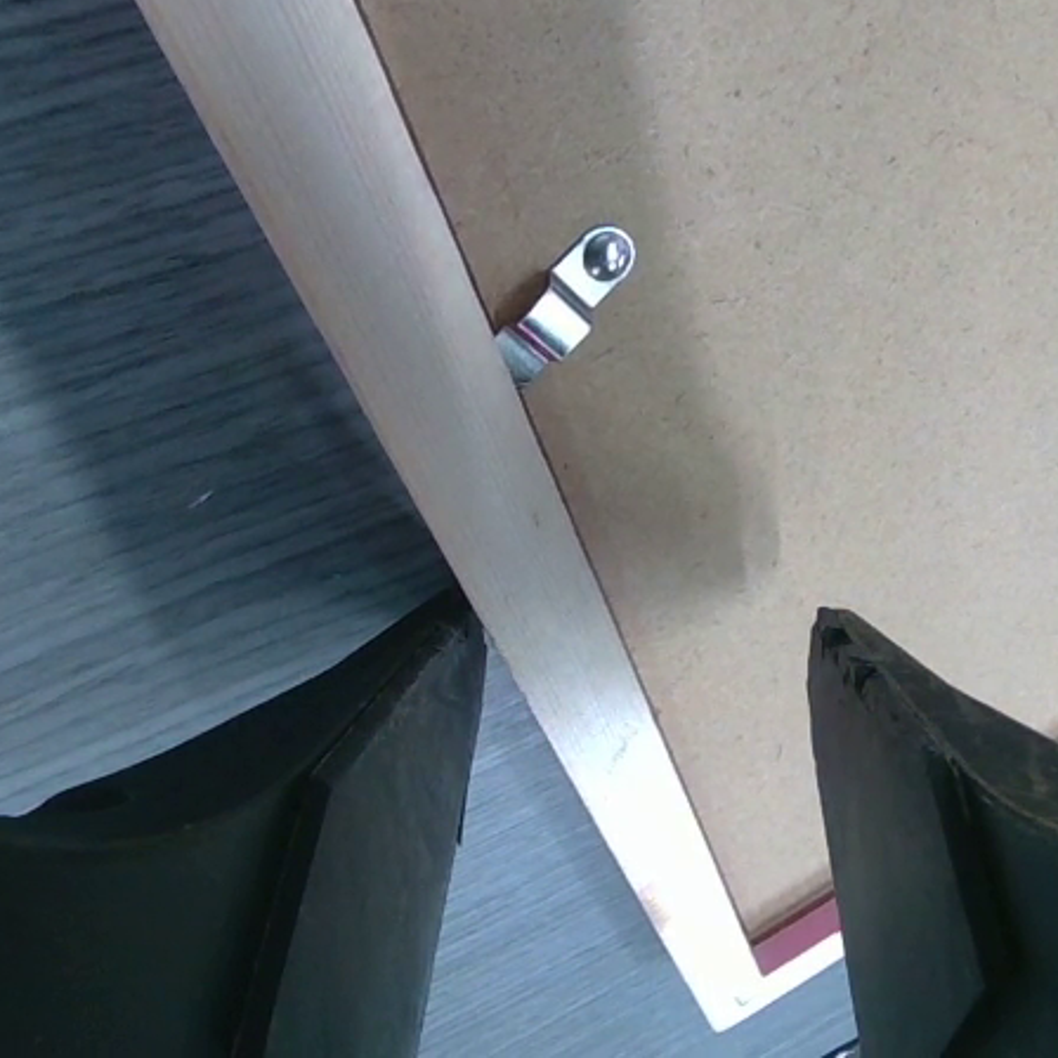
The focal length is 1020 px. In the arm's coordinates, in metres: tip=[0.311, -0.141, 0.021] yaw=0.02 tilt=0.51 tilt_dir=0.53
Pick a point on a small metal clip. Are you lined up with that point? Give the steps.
Small metal clip: pixel (534, 343)
Going straight down, the gripper lands at: (610, 584)
Gap right in the image ≈ -0.010 m
Gap up in the image ≈ 0.043 m
Image right, in the arm's axes = (cos(yaw), sin(yaw)) = (cos(0.02), sin(0.02)) = (1.000, 0.020)
Image up, in the arm's axes = (-sin(yaw), cos(yaw)) = (-0.020, 1.000)
Move = gap right * image right + gap up * image up = -0.010 * (1.000, 0.020) + 0.043 * (-0.020, 1.000) = (-0.011, 0.043) m
Target = tip + move = (0.311, -0.141) + (-0.011, 0.043) = (0.300, -0.098) m
Length of the move = sqrt((-0.011)^2 + 0.043^2) = 0.044 m
Lined up (within 0.02 m)? 0.044 >= 0.02, so no
